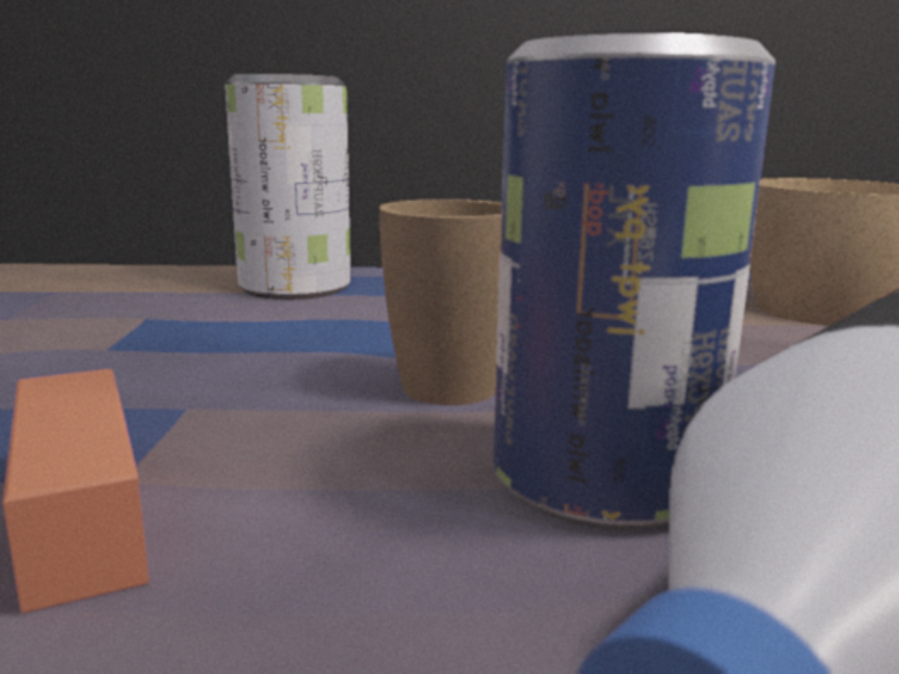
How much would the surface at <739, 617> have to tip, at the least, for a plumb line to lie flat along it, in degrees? 85
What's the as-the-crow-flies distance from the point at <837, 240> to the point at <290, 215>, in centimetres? 28.3
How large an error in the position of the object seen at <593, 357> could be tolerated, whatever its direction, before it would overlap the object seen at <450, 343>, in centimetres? 3.0
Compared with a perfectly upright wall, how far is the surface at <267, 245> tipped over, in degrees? 0
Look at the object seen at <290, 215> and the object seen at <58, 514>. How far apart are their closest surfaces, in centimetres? 19.9
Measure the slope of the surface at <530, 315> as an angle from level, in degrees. 90
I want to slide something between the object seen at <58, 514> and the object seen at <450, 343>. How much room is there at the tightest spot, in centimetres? 9.6
